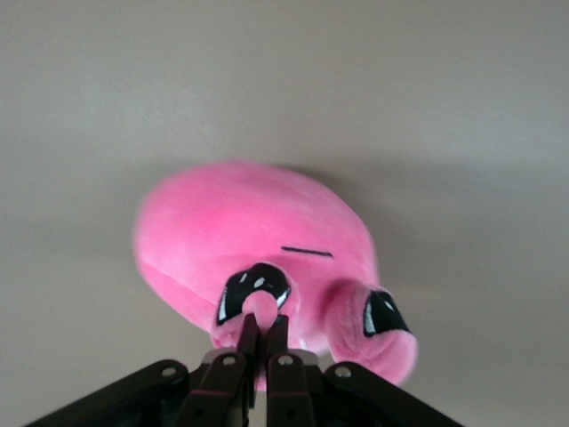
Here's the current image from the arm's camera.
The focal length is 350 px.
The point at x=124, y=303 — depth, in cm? 38.1
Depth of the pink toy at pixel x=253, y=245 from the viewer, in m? 0.225
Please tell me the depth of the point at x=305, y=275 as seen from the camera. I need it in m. 0.208
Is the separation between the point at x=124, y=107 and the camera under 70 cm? Yes
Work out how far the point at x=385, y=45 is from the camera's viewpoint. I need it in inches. 13.0
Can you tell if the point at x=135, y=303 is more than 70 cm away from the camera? No
